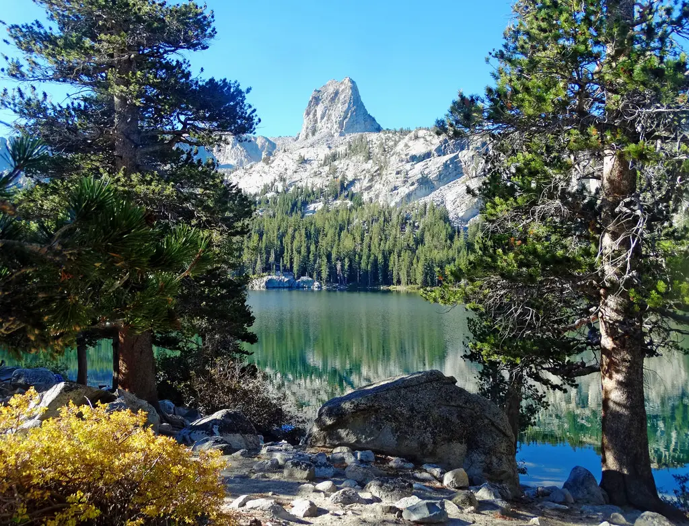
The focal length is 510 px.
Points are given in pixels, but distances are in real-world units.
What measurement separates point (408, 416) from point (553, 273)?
3191 mm

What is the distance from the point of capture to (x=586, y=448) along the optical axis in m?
15.4

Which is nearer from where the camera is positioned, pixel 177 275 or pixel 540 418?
pixel 177 275

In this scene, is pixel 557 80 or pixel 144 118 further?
pixel 144 118

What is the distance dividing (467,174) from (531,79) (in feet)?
5.98

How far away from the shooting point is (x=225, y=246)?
1081 centimetres

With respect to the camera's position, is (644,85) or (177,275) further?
(644,85)

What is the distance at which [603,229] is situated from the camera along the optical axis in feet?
26.3

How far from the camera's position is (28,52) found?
34.2 ft

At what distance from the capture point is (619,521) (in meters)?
6.45

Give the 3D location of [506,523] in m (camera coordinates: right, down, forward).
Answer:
(1.73, 2.78, 5.46)

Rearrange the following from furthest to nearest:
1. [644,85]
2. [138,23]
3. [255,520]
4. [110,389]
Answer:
[110,389] → [138,23] → [644,85] → [255,520]

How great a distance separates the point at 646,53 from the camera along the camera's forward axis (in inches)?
290

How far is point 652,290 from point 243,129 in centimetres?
879

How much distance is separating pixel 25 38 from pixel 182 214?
4.66m

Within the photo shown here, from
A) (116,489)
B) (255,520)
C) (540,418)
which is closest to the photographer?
(116,489)

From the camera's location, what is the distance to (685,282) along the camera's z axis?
21.9 feet

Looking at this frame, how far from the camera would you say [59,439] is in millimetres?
3383

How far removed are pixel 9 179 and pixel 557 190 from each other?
25.3ft

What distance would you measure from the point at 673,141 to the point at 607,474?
5227 mm

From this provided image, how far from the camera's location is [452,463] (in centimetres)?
800

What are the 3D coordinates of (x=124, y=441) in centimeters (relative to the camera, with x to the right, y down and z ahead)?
(-156, 127, 363)

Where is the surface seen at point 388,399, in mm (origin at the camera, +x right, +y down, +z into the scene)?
(717, 2227, 8328)
